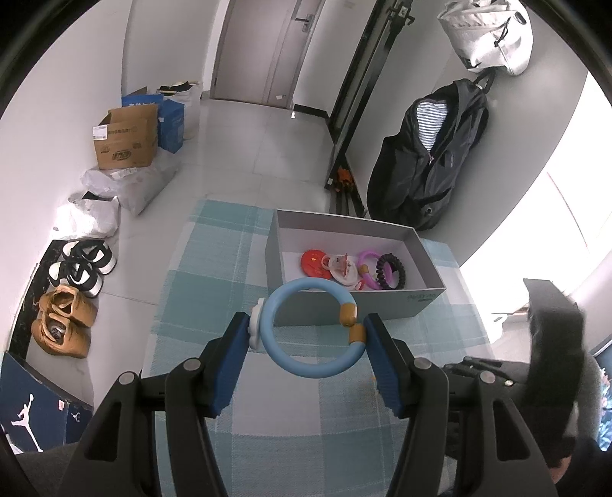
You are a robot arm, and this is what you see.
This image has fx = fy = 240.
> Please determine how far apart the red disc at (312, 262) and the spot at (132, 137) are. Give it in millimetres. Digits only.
895
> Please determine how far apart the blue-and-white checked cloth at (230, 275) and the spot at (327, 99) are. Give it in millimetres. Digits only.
2386
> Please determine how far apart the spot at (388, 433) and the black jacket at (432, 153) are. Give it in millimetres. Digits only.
542
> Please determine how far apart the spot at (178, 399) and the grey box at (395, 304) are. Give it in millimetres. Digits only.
214
